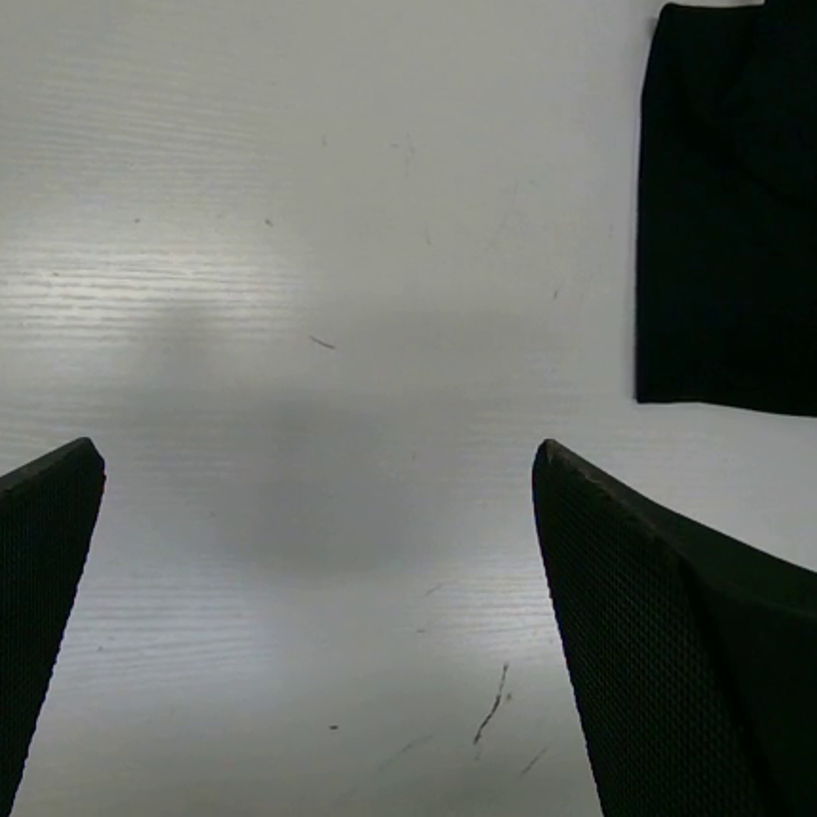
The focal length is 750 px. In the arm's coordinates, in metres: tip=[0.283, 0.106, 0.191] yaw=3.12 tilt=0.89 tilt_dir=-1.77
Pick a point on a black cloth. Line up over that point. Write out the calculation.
Black cloth: at (795, 171)
Where the gripper would land: (245, 399)
Offset right in the image ≈ 0.275 m
Offset up in the image ≈ 0.113 m
Image right, in the arm's axes = (cos(yaw), sin(yaw)) = (cos(3.12), sin(3.12)) = (-1.000, 0.022)
Image up, in the arm's axes = (-sin(yaw), cos(yaw)) = (-0.022, -1.000)
Move = offset right * image right + offset up * image up = 0.275 * (-1.000, 0.022) + 0.113 * (-0.022, -1.000) = (-0.277, -0.107) m
New position = tip + move = (0.283, 0.106) + (-0.277, -0.107) = (0.006, -0.001) m
Length of the move = sqrt((-0.277)^2 + (-0.107)^2) = 0.297 m
Already lined up (within 0.02 m)? 0.297 >= 0.02, so no
